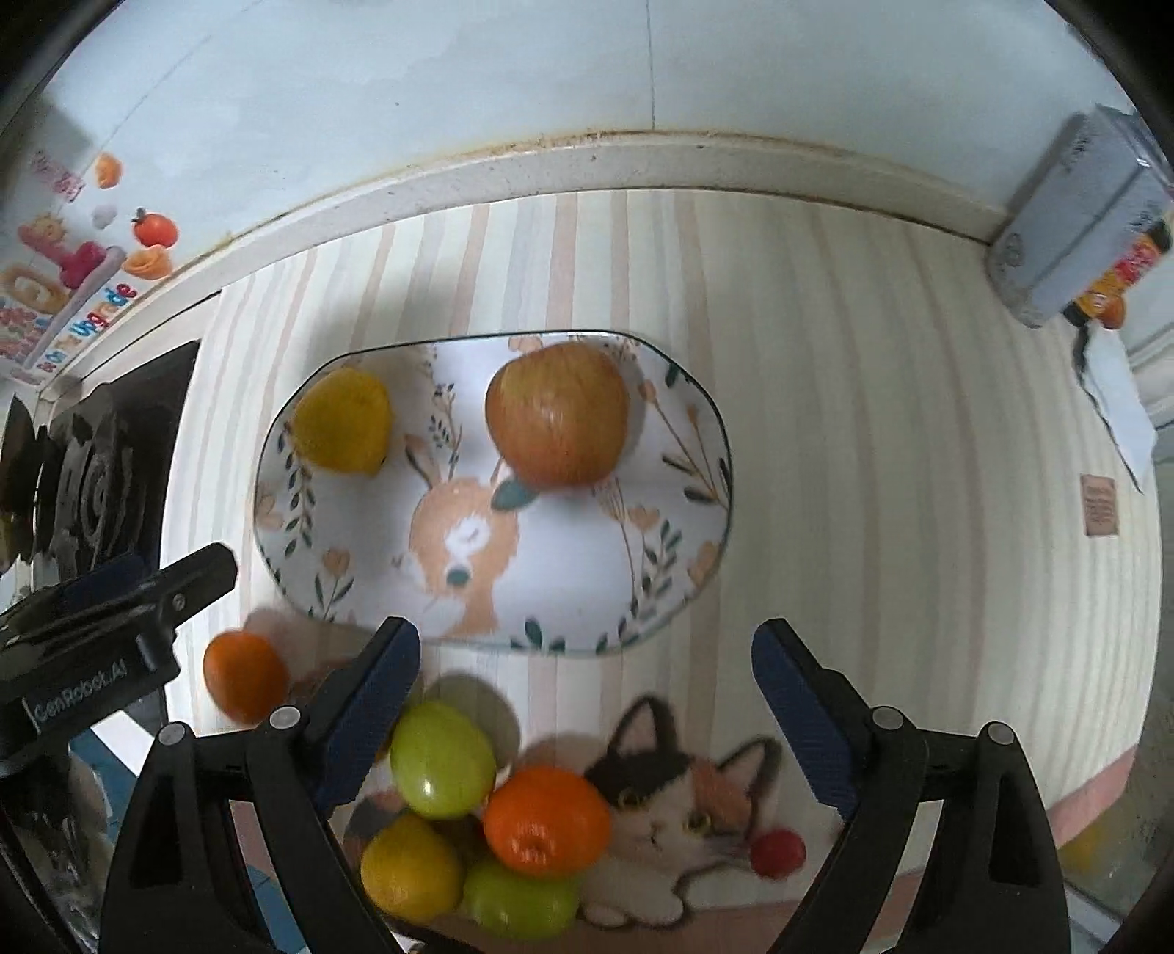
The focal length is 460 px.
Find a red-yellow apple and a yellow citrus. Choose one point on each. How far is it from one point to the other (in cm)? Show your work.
Red-yellow apple: pixel (558, 426), depth ≈ 17.8 cm
Yellow citrus: pixel (400, 867), depth ≈ 16.4 cm
Difference in the image plane ≈ 23.8 cm
Depth difference = 17.8 - 16.4 = 1.4 cm
Total distance = √(difference in the image plane² + depth difference²) = √(23.8² + 1.4²) = 23.8 cm
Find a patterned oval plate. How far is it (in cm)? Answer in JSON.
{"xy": [661, 573], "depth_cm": 20.8}
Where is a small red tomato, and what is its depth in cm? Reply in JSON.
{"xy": [778, 852], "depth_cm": 17.1}
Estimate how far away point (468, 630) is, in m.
0.207
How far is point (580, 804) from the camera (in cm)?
17.5
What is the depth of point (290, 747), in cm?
5.9
